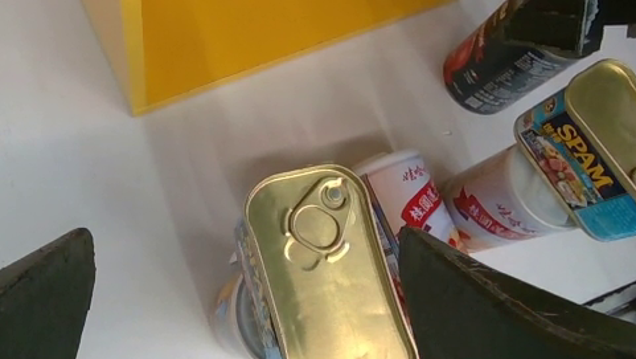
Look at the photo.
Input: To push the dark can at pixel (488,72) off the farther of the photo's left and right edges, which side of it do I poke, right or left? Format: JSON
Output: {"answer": "right"}
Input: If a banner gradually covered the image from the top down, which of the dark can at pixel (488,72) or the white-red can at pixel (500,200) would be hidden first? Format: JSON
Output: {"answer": "the dark can"}
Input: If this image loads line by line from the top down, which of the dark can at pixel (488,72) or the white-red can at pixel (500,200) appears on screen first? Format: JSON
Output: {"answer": "the dark can"}
